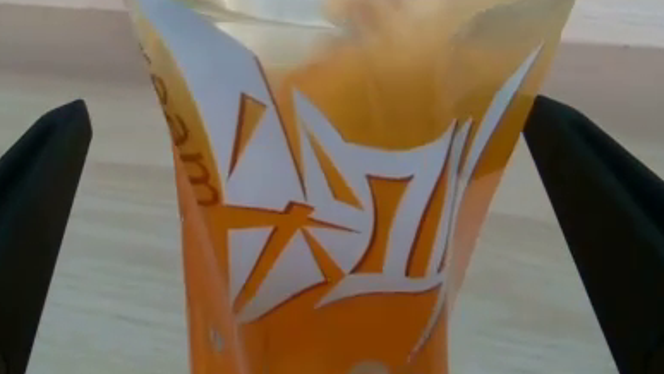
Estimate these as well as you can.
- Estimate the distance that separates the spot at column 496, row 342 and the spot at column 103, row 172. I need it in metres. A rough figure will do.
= 0.19
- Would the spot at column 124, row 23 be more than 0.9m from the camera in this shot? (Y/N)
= N
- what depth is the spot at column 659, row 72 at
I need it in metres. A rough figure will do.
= 0.37
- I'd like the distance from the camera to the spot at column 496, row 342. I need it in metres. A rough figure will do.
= 0.20
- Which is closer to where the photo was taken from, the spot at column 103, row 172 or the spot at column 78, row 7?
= spot at column 103, row 172
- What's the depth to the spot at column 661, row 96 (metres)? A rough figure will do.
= 0.35
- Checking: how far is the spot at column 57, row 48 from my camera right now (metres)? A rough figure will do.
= 0.40
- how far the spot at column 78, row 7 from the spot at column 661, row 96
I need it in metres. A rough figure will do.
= 0.45
